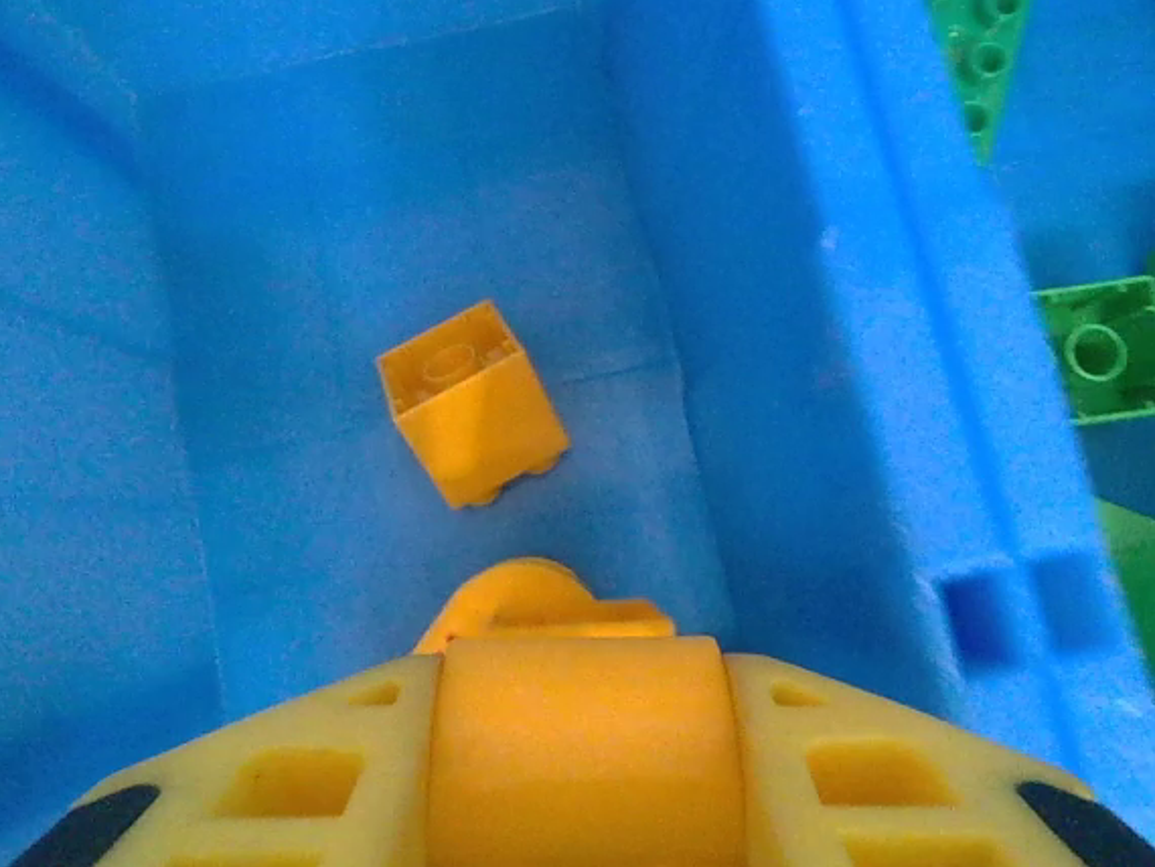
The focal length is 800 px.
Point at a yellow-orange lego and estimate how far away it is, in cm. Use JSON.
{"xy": [475, 416], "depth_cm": 17.3}
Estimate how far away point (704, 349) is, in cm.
16.8
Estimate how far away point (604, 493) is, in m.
0.197
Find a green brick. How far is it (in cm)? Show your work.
Position in the image: (1107, 329)
Edge pixels: (1094, 283), (1130, 418)
Apparent size = sqrt((1130 - 1094)**2 + (418 - 283)**2) = 140 px
True size ~ 3.3 cm
Distance = focal length * true size / apparent size = 800 * 3.3 / 140 = 18.9 cm
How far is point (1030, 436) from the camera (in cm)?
8.9
